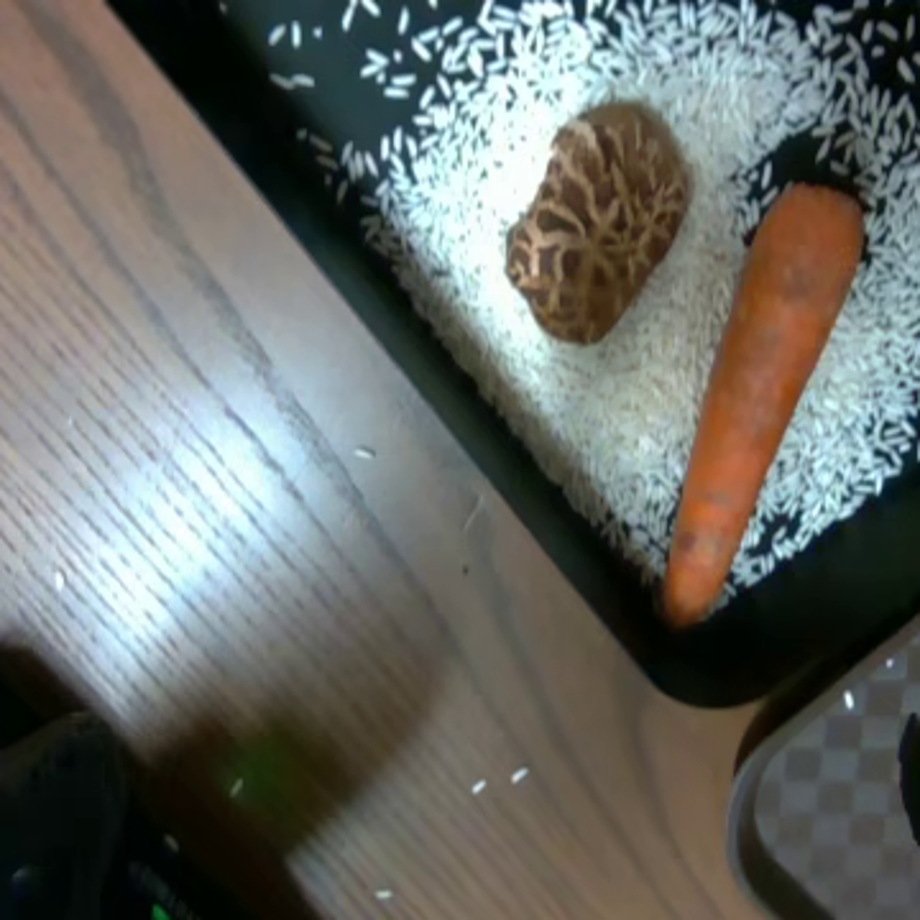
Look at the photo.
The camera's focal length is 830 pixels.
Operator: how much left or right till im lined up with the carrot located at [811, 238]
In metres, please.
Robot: About 0.079 metres right, I think.
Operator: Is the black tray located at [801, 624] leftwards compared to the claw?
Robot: No
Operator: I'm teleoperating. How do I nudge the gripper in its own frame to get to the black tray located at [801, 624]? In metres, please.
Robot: The gripper should go 0.091 metres right, 0.089 metres down and 0.142 metres forward.
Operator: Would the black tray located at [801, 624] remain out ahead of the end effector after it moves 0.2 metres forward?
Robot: No
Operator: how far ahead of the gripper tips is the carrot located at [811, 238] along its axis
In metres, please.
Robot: 0.153 metres or so.
